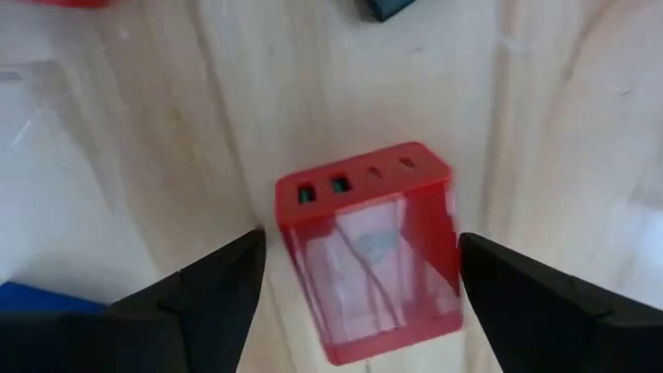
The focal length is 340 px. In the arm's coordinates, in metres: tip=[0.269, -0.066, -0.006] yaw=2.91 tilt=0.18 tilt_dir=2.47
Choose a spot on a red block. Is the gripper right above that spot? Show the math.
Red block: at (368, 254)
Where the gripper would land: (365, 245)
Offset right in the image ≈ -0.005 m
Offset up in the image ≈ 0.012 m, after correcting for the viewing angle (in raw pixels, the point is below the landing spot)
Image right, in the arm's axes = (cos(yaw), sin(yaw)) = (cos(2.91), sin(2.91)) = (-0.973, 0.230)
Image up, in the arm's axes = (-sin(yaw), cos(yaw)) = (-0.230, -0.973)
Move = offset right × image right + offset up × image up = -0.005 × (-0.973, 0.230) + 0.012 × (-0.230, -0.973) = (0.002, -0.013) m
Target = tip + move = (0.269, -0.066) + (0.002, -0.013) = (0.271, -0.079) m
Distance to move = √(0.002² + (-0.013)²) = 0.013 m
Lined up (within 0.02 m)? 0.013 < 0.02, so yes
